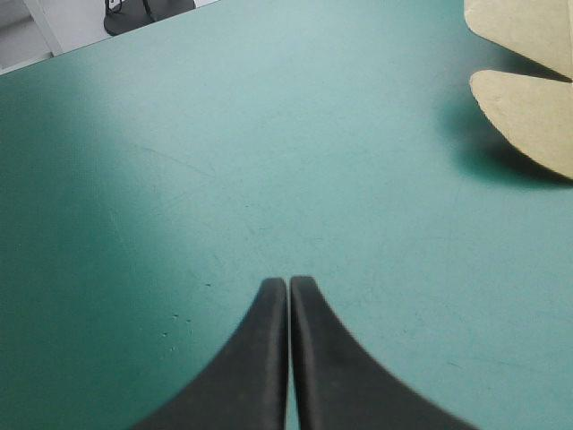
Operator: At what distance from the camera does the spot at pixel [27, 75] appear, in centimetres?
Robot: Approximately 55.0 cm
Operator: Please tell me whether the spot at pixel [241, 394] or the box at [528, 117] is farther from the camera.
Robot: The box at [528, 117]
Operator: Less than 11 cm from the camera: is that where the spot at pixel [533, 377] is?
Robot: Nope
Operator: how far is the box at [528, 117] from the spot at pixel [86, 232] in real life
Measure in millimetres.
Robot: Approximately 376 mm
